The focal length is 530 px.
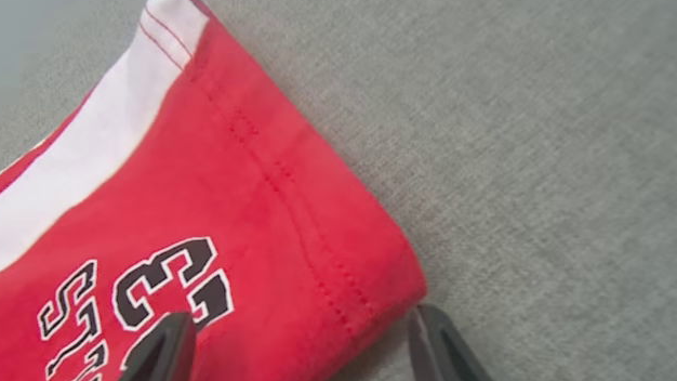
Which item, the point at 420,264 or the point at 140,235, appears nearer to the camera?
the point at 420,264

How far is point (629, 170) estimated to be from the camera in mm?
108

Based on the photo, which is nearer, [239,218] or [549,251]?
[549,251]

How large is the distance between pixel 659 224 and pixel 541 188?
2.2cm

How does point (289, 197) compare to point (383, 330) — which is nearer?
point (383, 330)

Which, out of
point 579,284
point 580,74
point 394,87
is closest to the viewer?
point 579,284

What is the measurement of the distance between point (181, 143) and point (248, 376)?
82 millimetres

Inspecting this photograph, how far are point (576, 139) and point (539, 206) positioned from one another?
0.016 metres

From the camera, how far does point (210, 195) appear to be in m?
0.147

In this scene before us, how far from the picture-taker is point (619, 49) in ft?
0.404

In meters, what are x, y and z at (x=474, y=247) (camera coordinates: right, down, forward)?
(0.028, 0.012, 0.113)

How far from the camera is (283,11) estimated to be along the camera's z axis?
0.188 m

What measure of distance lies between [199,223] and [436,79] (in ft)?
0.233

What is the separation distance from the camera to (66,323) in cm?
14.0

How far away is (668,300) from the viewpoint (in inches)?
3.71

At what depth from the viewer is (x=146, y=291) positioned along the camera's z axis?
0.436 ft

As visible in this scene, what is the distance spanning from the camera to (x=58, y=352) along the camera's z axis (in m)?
0.138

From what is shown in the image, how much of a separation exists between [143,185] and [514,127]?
106 mm

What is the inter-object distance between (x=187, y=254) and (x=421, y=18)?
0.089 meters

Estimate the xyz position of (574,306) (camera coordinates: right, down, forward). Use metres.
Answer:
(0.043, 0.022, 0.100)

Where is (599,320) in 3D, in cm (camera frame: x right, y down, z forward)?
(4.7, 2.3, 9.7)

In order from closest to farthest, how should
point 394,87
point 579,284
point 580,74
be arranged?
point 579,284 → point 580,74 → point 394,87

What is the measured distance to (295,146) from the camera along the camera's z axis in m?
0.141
